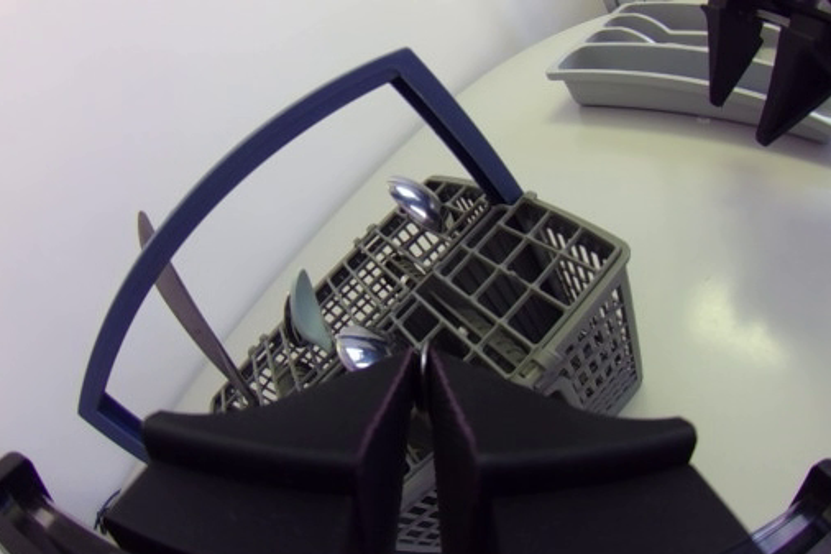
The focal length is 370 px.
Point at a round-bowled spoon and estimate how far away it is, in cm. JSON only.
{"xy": [413, 203], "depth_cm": 17.9}
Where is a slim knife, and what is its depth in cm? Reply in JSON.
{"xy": [183, 313], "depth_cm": 15.5}
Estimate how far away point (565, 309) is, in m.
0.12
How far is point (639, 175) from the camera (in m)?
0.29
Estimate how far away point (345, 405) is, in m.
0.06
